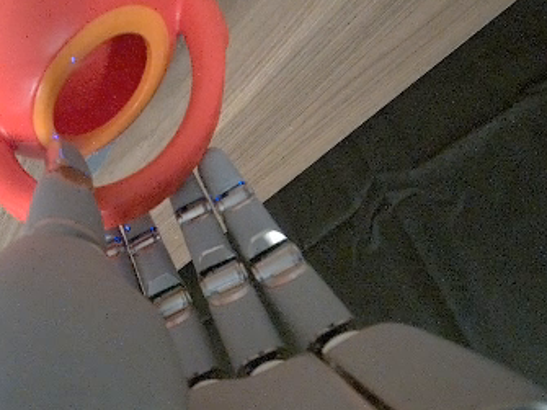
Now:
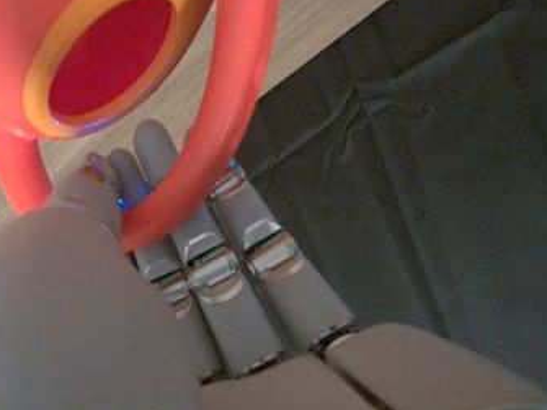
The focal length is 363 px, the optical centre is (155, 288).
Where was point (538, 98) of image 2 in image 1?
out of view
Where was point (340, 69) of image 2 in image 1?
[357, 161]
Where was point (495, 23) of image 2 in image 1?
[518, 110]
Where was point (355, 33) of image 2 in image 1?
[367, 127]
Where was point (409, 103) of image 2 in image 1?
[436, 191]
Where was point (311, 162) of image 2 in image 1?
[338, 251]
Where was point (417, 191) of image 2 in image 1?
[461, 281]
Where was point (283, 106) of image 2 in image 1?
[302, 198]
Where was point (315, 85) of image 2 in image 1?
[333, 177]
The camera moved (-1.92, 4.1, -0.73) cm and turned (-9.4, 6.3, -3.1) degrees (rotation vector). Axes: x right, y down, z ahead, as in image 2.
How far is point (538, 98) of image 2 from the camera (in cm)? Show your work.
Same point in image 1: out of view, so can't triangulate
Depth by eye ≈ 30.3 cm
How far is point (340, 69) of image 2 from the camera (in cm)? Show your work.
Same point in image 1: (357, 161)
Lens distortion: small, but non-square pixels can throw off triangulation
Depth by eye ≈ 40.7 cm
